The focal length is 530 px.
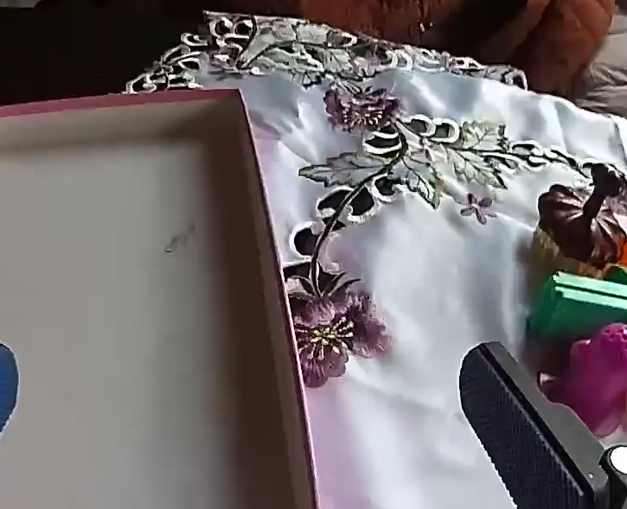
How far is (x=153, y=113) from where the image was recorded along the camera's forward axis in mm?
330

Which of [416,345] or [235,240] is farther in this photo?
[235,240]

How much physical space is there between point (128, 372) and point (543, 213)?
24.4 cm

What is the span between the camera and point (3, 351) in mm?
96

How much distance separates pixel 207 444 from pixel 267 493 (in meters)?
0.03

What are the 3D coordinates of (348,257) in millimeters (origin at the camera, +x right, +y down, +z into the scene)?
(18, 2, 281)

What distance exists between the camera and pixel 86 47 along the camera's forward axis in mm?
432

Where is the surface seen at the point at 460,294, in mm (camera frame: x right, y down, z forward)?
(78, 22, 275)

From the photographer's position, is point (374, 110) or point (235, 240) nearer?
point (235, 240)

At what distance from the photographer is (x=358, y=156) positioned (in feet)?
1.15

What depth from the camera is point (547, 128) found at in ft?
1.35

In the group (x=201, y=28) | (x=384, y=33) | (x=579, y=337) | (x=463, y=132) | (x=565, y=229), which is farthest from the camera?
(x=384, y=33)

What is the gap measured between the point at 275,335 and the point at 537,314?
13.7cm

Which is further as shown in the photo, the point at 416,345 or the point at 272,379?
the point at 416,345

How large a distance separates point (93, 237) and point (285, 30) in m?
0.27

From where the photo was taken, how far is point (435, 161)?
0.35 meters

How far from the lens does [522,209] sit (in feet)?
1.09

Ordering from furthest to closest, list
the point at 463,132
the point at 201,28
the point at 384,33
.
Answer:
the point at 384,33 → the point at 201,28 → the point at 463,132

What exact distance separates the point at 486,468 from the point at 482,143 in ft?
0.82

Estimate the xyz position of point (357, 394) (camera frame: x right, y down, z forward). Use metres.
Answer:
(0.020, 0.061, 0.226)

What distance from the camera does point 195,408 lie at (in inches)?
8.31

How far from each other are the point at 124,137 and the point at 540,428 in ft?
1.04

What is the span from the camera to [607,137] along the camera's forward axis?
413 mm
